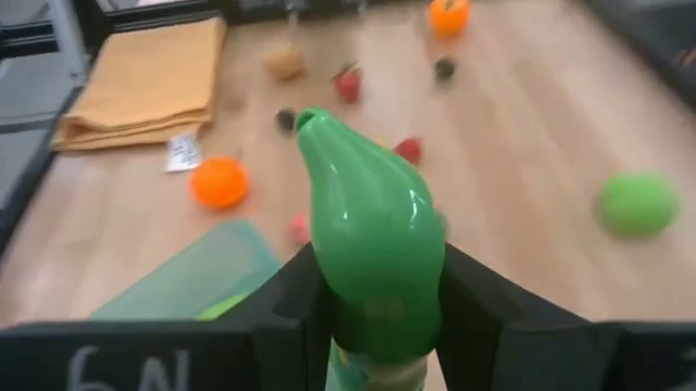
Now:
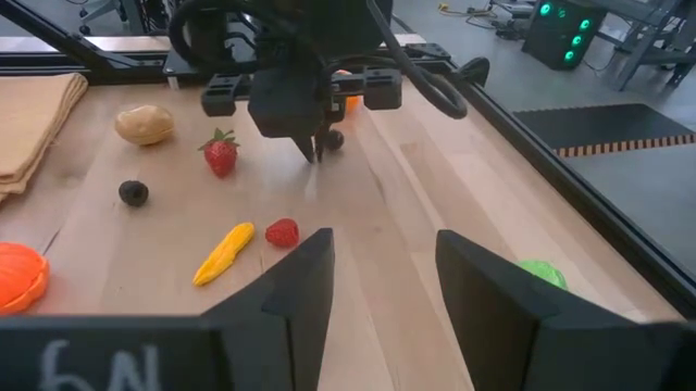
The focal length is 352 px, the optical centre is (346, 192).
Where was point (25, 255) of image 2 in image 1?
[235, 166]
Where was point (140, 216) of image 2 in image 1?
[296, 137]
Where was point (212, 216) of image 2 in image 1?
hidden
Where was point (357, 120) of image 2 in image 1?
[466, 39]
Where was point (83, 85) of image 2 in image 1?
[224, 27]
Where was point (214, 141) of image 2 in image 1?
[344, 72]
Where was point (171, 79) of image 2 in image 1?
[291, 16]
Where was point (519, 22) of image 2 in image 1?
out of view
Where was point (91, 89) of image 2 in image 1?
[230, 30]
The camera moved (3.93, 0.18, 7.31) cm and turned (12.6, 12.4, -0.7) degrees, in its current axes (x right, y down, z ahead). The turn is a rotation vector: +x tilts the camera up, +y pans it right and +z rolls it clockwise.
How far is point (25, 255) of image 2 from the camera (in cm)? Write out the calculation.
Match in image 1: (235, 166)
Lens distortion: small
Corrected for the turn = (235, 166) rotated by (-12.6, -12.4, 0.7) degrees = (142, 243)
Shift in x = 142 - 25 = 117 px
Pixels from centre = 142 - 346 = -204 px
Depth = (focal length · move right - pixels from centre · move ahead) / shift = (352 · 3.93 - (-204) · 7.31) / 117 = (1383.36 - (-1491.24)) / 117 = 2874.6 / 117 = 24.6 cm
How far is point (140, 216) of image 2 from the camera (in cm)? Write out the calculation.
Match in image 1: (296, 137)
Lens distortion: small
Corrected for the turn = (296, 137) rotated by (-12.6, -12.4, 0.7) degrees = (215, 213)
Shift in x = 215 - 140 = 75 px
Pixels from centre = 215 - 346 = -131 px
Depth = (focal length · move right - pixels from centre · move ahead) / shift = (352 · 3.93 - (-131) · 7.31) / 75 = (1383.36 - (-957.61)) / 75 = 2340.97 / 75 = 31.2 cm
